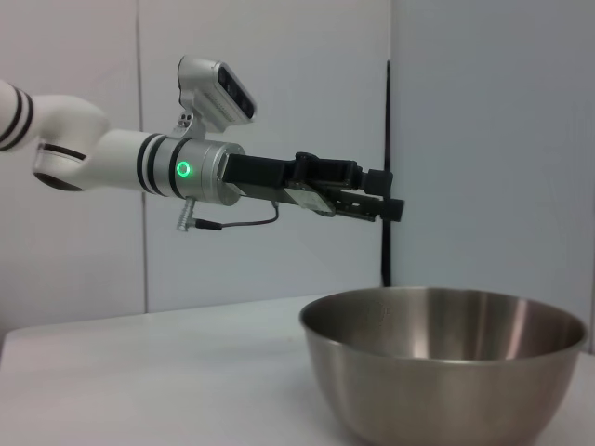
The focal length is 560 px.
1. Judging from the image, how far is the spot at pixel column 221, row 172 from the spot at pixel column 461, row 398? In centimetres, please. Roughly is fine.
approx 27 centimetres
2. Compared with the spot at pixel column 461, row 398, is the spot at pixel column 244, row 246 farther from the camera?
Yes.
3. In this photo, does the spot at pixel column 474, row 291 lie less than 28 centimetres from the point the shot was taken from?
No.
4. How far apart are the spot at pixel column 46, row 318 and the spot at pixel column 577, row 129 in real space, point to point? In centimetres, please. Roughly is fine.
approx 69 centimetres
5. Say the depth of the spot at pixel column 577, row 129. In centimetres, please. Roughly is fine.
63 centimetres from the camera.
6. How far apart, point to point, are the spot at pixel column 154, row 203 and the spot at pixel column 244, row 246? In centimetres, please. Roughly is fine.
About 15 centimetres apart.
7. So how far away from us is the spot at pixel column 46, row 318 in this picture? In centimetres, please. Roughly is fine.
Maybe 75 centimetres.
